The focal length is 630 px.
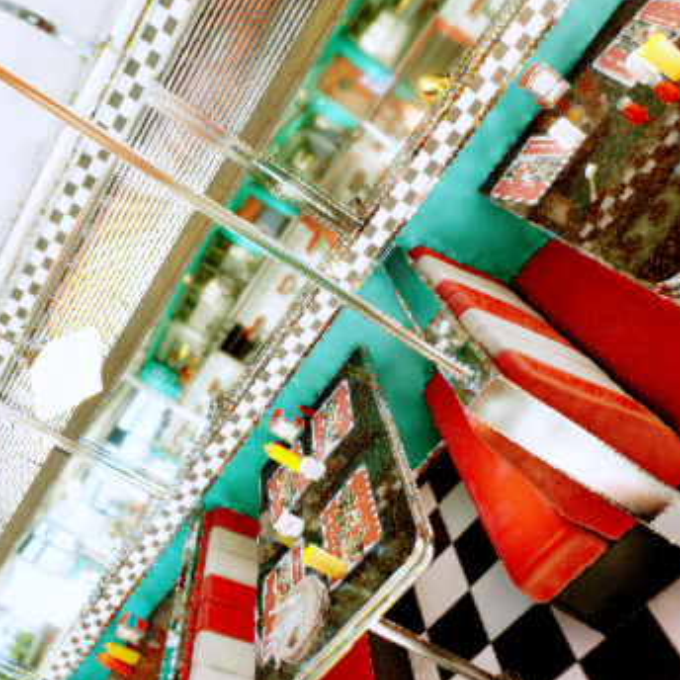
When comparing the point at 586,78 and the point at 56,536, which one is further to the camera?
the point at 56,536

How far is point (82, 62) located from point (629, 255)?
7.96ft

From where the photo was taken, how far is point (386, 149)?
129 inches

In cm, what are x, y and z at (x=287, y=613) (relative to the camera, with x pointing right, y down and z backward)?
(-21, 107, -239)

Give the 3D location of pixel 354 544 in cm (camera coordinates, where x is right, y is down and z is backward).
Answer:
(5, 78, -238)

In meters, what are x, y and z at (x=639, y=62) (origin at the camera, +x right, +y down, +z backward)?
(1.03, -0.97, -2.43)

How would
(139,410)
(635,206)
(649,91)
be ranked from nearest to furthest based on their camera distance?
(635,206)
(649,91)
(139,410)

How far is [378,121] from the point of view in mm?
3219

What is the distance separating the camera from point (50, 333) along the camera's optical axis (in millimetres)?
3430

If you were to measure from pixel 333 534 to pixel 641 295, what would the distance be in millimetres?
1521

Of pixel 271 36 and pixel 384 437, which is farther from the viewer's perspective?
pixel 271 36

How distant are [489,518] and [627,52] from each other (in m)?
1.96

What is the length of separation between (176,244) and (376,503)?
172 centimetres

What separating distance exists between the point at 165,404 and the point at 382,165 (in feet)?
5.95

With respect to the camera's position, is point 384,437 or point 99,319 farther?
point 99,319

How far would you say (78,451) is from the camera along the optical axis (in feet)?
12.1

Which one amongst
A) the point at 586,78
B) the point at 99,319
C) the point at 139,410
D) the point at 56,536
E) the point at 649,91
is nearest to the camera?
the point at 649,91

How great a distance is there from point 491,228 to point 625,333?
1.11 metres

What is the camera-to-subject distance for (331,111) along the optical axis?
3177 mm

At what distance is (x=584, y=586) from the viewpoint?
2302 millimetres

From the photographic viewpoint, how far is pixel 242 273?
11.2 ft

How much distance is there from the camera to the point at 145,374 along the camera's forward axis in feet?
11.8

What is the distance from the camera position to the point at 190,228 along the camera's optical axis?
10.6 ft
